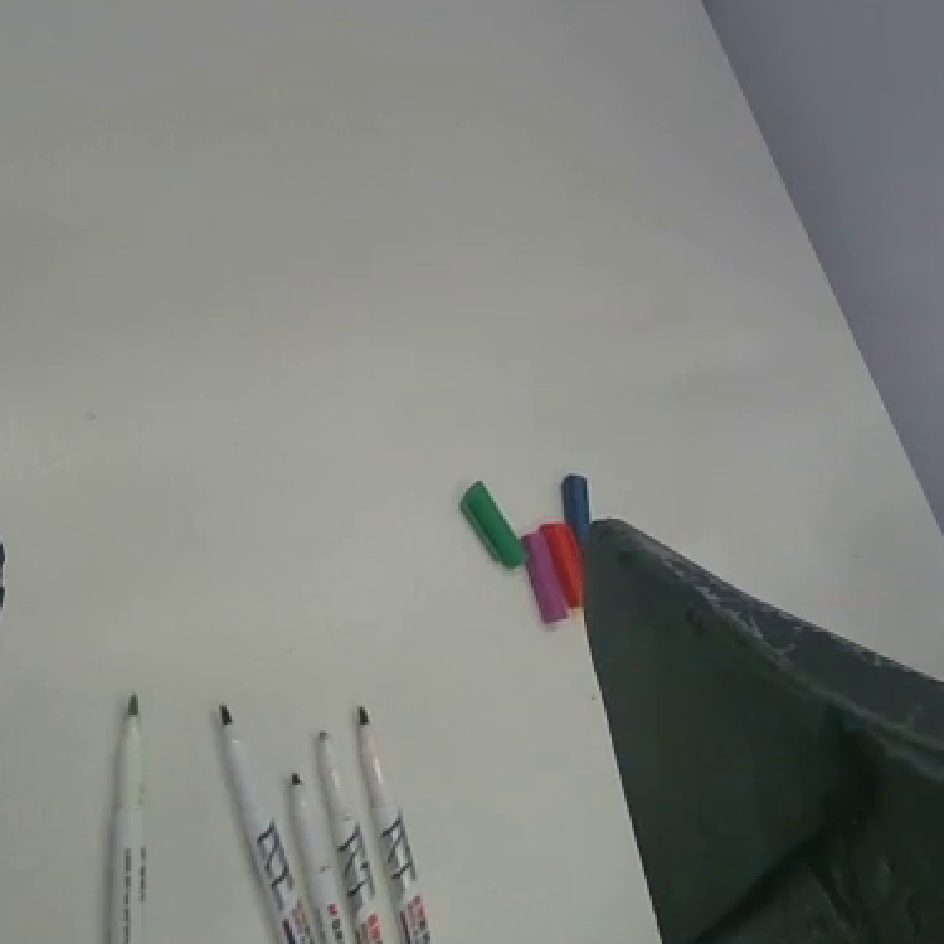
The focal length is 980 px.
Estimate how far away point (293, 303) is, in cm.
44.1
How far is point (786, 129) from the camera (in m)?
0.84
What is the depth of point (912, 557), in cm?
68.6
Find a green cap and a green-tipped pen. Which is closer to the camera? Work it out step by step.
Green cap: at (492, 522), depth: about 45.0 cm
Green-tipped pen: at (127, 847), depth: about 30.5 cm
Compare the depths: 30.5 < 45.0
Closer to the camera: green-tipped pen
